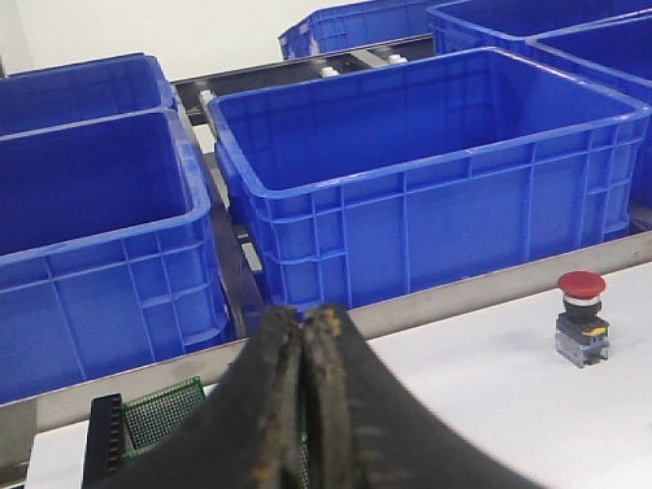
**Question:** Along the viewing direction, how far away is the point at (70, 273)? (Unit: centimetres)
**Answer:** 53.8

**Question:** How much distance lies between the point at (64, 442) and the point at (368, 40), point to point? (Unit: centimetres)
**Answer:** 153.5

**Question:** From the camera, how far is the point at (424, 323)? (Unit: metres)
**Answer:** 0.683

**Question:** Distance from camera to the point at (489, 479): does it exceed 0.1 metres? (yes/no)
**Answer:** no

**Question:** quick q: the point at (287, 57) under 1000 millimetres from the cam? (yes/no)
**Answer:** no

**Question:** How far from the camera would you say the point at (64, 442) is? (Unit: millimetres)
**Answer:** 573

